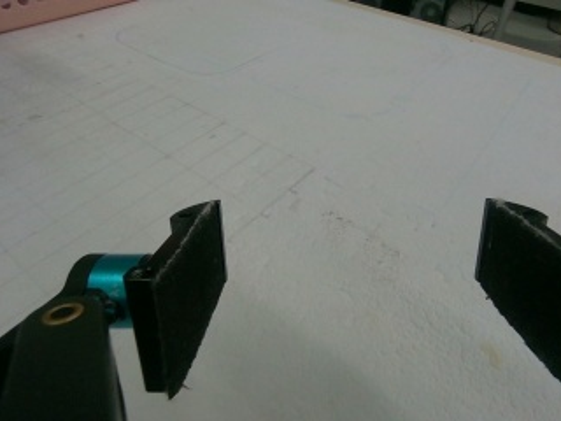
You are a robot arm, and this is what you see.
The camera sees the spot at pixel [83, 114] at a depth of 10.9 in.
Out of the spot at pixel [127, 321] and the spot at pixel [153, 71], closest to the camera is the spot at pixel [127, 321].
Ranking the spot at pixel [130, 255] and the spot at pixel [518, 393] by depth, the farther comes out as the spot at pixel [518, 393].
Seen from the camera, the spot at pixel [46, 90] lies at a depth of 11.9 in.
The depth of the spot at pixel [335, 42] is 14.2 in.
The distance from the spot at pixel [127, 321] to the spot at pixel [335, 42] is 13.8 in.
